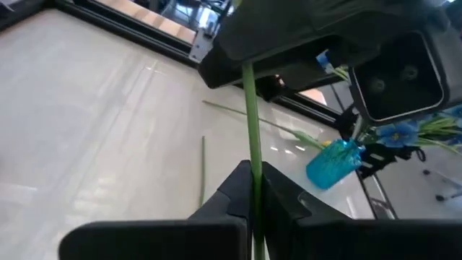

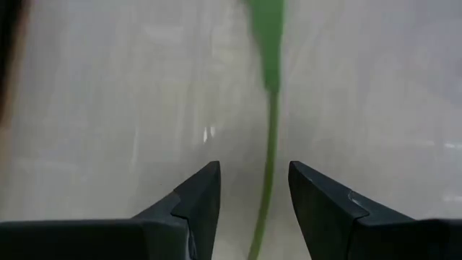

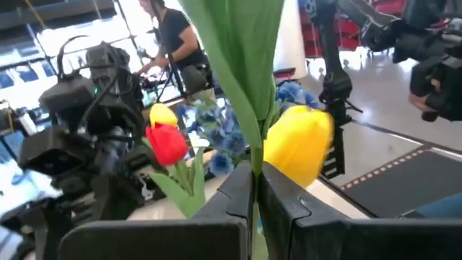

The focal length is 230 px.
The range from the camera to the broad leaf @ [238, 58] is 8.2 cm.
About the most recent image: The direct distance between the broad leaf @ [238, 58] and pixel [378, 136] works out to 244.5 cm.
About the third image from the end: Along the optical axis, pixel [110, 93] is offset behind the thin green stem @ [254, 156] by 28.2 cm.
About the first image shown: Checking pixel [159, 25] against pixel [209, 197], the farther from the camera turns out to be pixel [159, 25].
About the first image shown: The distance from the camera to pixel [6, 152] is 25.6 cm.
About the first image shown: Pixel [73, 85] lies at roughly 35.4 cm from the camera.
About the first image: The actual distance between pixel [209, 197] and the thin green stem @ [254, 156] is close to 25.8 cm.
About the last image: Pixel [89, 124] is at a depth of 29.5 cm.
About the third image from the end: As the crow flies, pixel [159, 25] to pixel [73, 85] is 29.2 cm.
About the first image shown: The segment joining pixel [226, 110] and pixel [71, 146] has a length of 27.6 cm.
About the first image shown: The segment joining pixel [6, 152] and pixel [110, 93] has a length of 15.7 cm.
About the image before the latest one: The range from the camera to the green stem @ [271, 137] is 12.3 cm.
